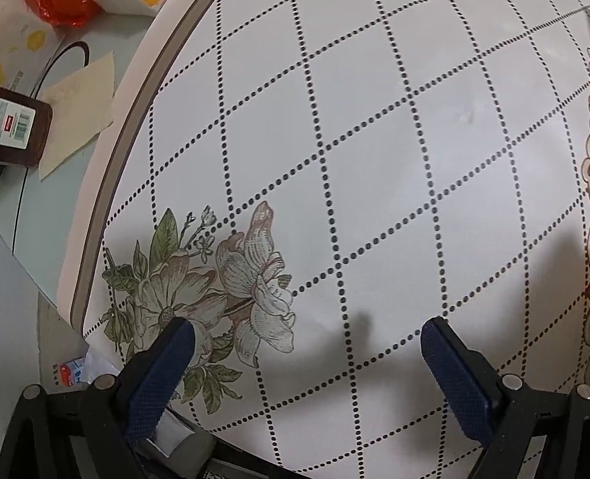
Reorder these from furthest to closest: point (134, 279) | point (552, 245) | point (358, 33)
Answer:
point (134, 279)
point (358, 33)
point (552, 245)

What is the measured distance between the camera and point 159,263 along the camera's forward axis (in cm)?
32.0

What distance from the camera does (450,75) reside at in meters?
0.244

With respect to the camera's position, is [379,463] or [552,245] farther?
[379,463]

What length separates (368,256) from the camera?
0.888 ft

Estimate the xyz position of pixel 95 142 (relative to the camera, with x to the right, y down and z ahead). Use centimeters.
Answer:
(-29.5, -14.1, 34.6)

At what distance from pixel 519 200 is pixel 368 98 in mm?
187

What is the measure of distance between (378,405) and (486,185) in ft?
0.828

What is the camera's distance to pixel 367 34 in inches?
10.22

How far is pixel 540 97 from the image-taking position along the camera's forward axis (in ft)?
0.708

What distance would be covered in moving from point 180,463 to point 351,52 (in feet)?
4.722

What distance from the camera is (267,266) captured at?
0.292 metres

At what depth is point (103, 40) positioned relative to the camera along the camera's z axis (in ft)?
1.145

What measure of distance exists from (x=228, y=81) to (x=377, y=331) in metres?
0.312

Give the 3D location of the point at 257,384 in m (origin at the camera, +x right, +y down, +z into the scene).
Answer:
(-0.043, 0.161, 0.298)

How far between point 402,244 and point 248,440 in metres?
0.295

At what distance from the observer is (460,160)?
24.8 centimetres

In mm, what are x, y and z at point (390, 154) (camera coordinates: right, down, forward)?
(91, -81, 263)

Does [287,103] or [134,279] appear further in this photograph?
[134,279]

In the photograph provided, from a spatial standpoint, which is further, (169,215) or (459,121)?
(169,215)

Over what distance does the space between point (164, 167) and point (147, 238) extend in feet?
0.283

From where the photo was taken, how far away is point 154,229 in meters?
0.321

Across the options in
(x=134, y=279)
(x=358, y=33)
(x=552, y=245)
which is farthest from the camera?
(x=134, y=279)
